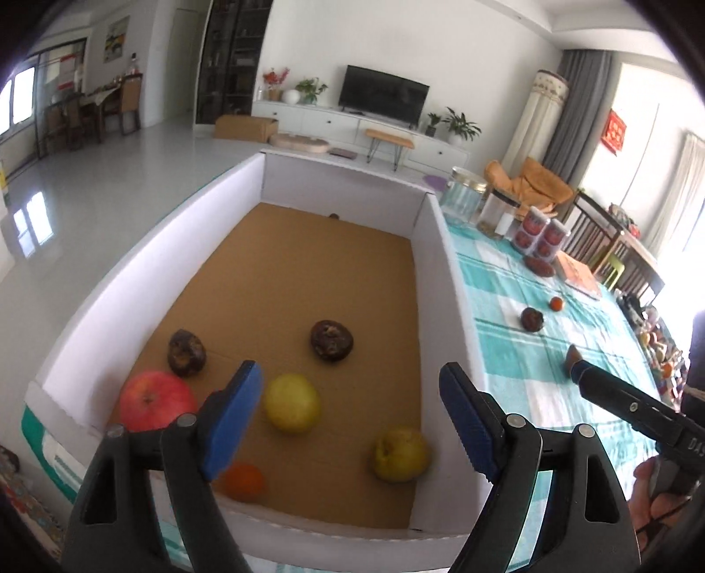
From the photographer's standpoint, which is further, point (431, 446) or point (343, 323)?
point (343, 323)

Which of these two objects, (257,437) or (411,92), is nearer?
(257,437)

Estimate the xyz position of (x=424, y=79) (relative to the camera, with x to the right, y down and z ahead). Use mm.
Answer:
(766, -2135, 2046)

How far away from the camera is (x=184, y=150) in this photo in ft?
6.711

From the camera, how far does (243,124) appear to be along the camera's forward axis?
2.169 meters

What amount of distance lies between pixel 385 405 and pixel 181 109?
4.787m

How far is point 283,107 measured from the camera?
2.278 meters

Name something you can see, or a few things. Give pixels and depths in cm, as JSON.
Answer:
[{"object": "red apple", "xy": [154, 399], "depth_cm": 14.2}, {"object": "white-walled cardboard box", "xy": [434, 282], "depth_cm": 30.2}, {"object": "book", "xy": [580, 277], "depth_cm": 56.9}, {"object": "yellow-green fruit", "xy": [400, 453], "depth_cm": 17.4}, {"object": "yellow fruit", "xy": [292, 401], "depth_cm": 18.7}]

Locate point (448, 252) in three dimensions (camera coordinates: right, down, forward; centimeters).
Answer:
(11.0, -4.3, 28.4)

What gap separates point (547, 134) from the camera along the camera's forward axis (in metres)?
1.854

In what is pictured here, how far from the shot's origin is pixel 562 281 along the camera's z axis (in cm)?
55.8

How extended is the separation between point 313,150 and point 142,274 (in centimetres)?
248.4

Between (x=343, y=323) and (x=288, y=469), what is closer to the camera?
(x=288, y=469)

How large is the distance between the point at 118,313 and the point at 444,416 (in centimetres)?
27.8

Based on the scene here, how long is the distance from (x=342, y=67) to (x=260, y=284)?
2864 millimetres

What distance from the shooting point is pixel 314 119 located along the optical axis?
2.349 m

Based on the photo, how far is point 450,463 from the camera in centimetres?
15.4

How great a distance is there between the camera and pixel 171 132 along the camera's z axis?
2426mm
